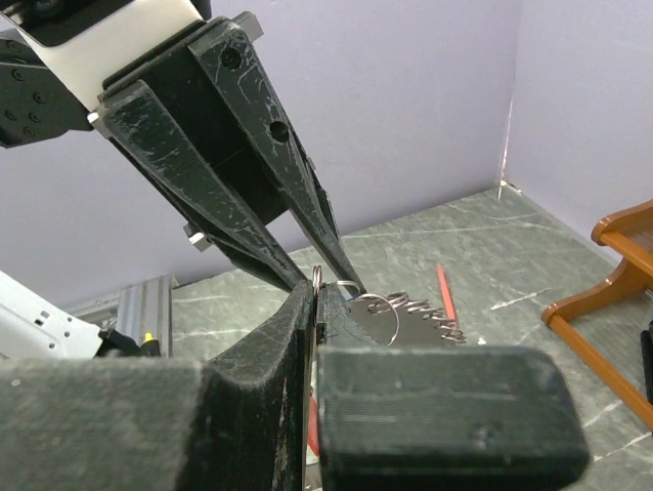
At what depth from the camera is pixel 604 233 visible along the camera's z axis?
466 millimetres

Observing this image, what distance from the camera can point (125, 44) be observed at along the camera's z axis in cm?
14.7

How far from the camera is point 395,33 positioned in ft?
2.095

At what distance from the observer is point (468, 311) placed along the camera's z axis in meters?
0.609

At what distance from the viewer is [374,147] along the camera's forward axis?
0.746 m

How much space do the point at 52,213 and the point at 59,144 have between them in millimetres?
121

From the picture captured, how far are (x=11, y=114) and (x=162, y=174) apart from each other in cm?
13.9

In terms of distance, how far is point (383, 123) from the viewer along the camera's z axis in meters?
0.725

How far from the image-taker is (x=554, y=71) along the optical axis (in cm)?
66.1

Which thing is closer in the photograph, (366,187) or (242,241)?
(242,241)

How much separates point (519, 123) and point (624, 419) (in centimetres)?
55.1

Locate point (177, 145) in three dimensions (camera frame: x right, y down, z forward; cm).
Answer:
(-5.7, -3.9, 15.5)

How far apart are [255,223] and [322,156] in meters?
0.574

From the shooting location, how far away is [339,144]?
0.721m

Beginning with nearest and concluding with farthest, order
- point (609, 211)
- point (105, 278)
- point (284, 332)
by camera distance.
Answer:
point (284, 332), point (609, 211), point (105, 278)

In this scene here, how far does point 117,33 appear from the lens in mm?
144

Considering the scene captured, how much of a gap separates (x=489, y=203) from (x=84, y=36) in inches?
31.04

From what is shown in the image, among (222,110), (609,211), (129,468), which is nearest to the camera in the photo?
(129,468)

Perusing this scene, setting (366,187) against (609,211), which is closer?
(609,211)

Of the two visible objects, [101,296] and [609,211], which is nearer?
[609,211]

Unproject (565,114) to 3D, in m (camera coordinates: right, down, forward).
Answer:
(0.405, -0.222, 0.666)

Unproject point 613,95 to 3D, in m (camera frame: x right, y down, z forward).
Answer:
(0.419, -0.218, 0.571)

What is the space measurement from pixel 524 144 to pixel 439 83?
0.737 ft
